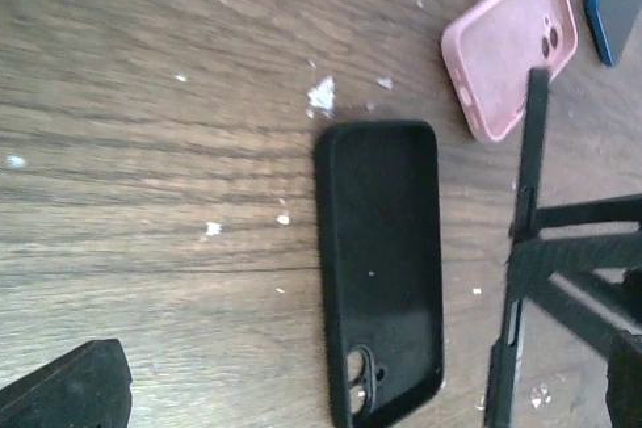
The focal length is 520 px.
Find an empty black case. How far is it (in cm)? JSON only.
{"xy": [377, 267], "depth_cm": 25.4}
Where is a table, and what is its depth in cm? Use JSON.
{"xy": [135, 58], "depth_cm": 17.4}
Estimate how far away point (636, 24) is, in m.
0.516
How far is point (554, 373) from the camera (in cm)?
41.0
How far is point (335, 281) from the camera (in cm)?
23.0
